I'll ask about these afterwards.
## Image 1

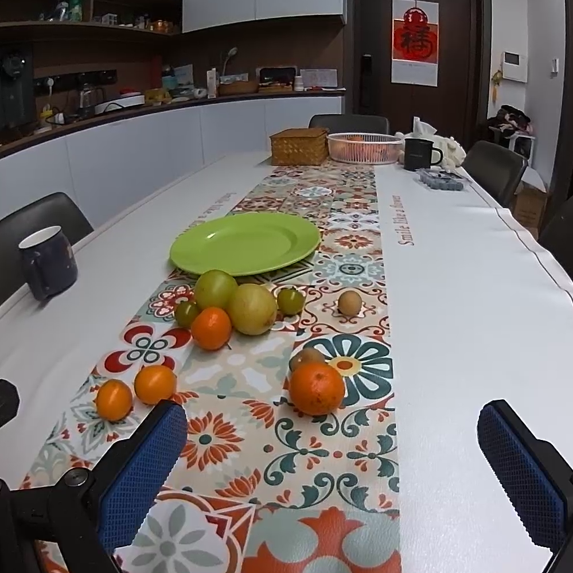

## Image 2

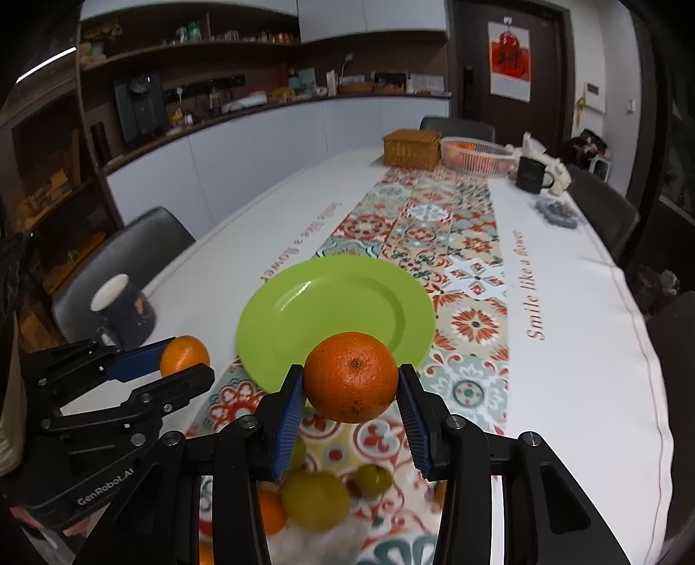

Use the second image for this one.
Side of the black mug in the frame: right.
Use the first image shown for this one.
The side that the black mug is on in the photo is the left.
